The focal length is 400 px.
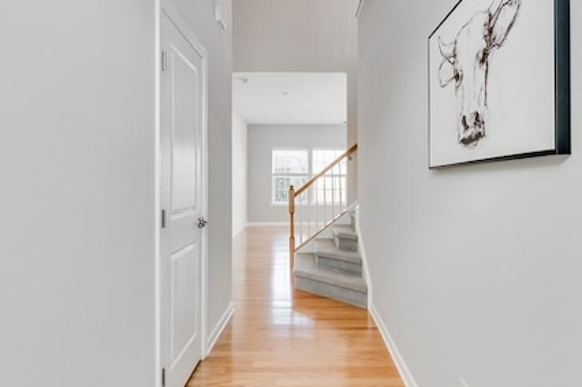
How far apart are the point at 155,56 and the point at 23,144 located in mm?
913

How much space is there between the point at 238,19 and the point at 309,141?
514cm

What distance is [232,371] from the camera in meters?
2.45

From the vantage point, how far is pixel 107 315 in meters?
1.37

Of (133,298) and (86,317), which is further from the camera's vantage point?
(133,298)

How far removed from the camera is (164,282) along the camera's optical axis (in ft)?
6.27

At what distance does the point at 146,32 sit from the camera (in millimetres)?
1650

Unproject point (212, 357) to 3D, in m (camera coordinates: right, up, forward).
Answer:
(-0.50, -1.05, 2.65)

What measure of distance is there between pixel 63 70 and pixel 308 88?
225 inches

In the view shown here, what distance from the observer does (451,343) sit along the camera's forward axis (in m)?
1.60

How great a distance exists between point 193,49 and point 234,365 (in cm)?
189

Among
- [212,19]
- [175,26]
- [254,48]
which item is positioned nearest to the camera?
[175,26]

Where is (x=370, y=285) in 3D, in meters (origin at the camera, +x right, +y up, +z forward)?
(0.69, -0.78, 3.47)

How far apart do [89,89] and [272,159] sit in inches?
367

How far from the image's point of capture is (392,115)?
8.52ft

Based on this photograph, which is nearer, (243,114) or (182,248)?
(182,248)

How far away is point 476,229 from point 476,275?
159 mm

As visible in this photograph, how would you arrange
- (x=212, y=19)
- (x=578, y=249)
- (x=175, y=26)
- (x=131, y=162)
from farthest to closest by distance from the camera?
(x=212, y=19) > (x=175, y=26) > (x=131, y=162) > (x=578, y=249)

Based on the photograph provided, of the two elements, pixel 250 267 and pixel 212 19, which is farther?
pixel 250 267

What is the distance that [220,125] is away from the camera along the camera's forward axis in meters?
3.05

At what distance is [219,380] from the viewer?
235 centimetres

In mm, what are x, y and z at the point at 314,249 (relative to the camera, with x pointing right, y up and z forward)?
(276, -621, 4518)

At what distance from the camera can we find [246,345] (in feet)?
9.30
